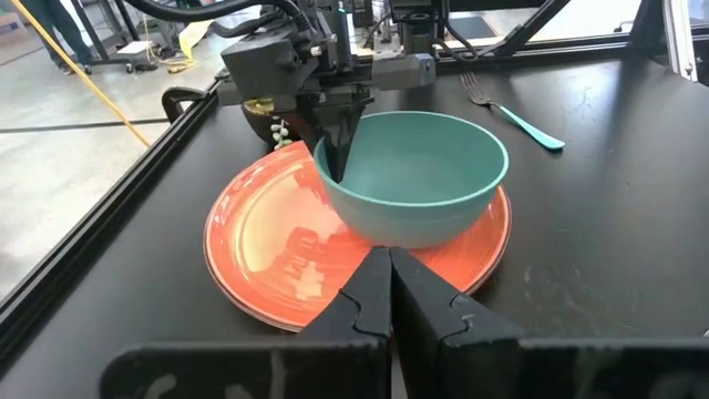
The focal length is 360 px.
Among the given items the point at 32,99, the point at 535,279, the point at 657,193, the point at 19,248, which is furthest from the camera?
the point at 32,99

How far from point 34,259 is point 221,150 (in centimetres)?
179.8

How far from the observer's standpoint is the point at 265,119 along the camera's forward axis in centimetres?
42.3

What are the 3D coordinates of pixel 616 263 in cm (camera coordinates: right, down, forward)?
(20.2, 4.7, 27.7)

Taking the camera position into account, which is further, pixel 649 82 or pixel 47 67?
pixel 47 67

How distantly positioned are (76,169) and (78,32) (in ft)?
7.395

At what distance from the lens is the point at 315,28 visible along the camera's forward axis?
0.798 ft

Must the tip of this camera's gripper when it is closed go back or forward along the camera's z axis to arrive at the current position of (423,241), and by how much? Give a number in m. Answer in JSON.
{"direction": "forward", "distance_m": 0.147}

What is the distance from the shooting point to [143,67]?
363.7 centimetres

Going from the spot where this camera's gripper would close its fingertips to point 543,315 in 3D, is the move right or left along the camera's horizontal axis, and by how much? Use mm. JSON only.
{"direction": "right", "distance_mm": 121}

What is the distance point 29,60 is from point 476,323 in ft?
20.858

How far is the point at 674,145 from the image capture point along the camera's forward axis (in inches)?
14.94

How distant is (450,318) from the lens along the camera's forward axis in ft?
0.207

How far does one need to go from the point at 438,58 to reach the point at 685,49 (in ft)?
1.137

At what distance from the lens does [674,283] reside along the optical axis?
0.258 meters

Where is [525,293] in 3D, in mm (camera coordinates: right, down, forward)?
(126, 68, 267)

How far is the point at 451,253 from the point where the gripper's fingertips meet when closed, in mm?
186

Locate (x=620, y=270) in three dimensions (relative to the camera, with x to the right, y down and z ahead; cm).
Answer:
(20.1, 5.2, 27.1)

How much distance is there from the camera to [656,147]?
0.382 metres

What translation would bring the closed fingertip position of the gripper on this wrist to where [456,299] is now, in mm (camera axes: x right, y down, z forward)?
(10, 0, -39)

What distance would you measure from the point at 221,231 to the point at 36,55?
6.206 m

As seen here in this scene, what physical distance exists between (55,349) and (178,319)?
94mm

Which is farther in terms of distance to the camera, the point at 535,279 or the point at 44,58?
the point at 44,58

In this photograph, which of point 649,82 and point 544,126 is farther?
point 649,82

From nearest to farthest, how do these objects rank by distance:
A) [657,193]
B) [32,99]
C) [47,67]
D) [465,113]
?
[657,193] < [465,113] < [32,99] < [47,67]

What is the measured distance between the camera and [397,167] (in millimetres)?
336

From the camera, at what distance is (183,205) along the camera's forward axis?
1.305ft
